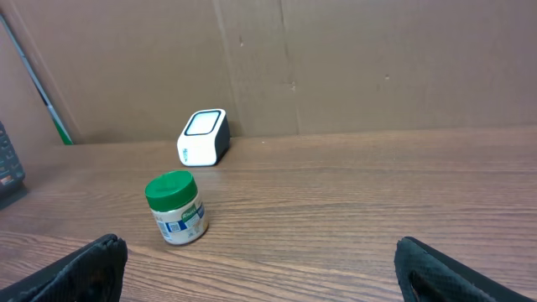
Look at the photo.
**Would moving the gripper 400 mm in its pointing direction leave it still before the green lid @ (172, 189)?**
no

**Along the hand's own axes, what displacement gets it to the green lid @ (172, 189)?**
left by 122 mm, then down by 120 mm, then forward by 225 mm

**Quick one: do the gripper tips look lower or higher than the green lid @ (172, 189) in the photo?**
lower

